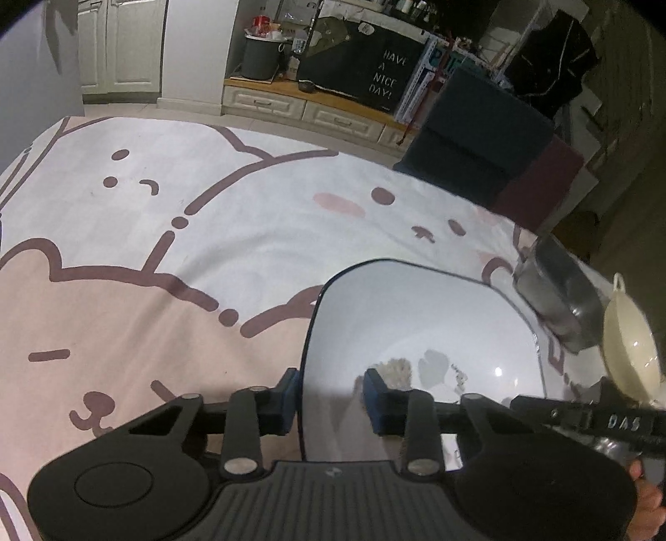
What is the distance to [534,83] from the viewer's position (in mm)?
1127

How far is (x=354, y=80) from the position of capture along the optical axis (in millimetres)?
1463

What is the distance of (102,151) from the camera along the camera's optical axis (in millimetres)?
236

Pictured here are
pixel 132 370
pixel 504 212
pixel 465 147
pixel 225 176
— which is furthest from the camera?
pixel 504 212

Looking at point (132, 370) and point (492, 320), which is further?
point (492, 320)

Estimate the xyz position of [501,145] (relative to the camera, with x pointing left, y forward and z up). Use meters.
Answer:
(-0.550, 0.807, 0.517)

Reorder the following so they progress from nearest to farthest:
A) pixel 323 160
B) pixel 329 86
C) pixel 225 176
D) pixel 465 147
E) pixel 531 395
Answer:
pixel 531 395 → pixel 225 176 → pixel 323 160 → pixel 465 147 → pixel 329 86

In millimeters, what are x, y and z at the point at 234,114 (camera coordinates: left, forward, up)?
(611, 1610, 1185)

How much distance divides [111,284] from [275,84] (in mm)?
1825

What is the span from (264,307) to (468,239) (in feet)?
0.780

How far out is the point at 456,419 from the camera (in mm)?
86

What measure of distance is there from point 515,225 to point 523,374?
277 millimetres

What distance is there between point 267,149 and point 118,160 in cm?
16.1

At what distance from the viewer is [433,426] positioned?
0.076m

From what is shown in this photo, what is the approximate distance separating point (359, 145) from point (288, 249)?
72.18 inches

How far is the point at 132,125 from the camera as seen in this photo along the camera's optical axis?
0.268 m

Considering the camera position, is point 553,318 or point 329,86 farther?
point 329,86

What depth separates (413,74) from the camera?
1.366 m

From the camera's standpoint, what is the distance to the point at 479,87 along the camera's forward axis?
0.667 m

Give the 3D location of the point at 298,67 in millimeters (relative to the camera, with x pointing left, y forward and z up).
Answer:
(199, 1427, 1389)

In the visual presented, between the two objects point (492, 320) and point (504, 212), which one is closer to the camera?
point (492, 320)

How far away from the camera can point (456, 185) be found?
3.242ft

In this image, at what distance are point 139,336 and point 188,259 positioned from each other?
6.8 centimetres
